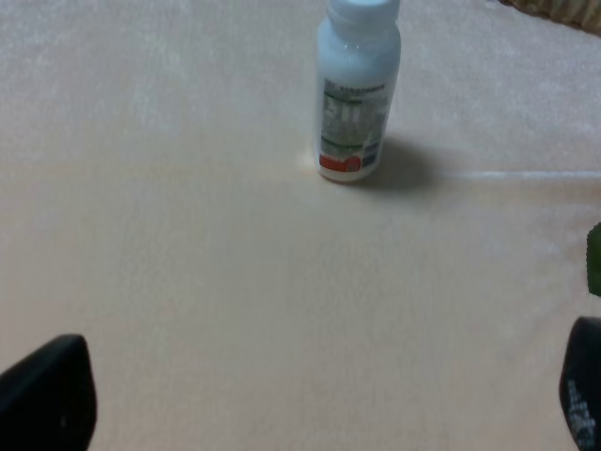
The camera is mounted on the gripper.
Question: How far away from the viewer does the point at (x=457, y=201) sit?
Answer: ~41.2 cm

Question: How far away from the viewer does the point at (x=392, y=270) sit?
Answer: ~37.6 cm

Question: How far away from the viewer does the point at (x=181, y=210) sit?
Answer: ~40.0 cm

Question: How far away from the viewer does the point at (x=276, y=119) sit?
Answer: ~45.7 cm

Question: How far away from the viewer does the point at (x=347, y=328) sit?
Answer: ~35.0 cm

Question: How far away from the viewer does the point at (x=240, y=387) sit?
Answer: ~32.6 cm

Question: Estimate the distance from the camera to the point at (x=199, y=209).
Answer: ~40.1 cm

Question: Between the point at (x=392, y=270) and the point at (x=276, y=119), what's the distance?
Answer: ~16.2 cm

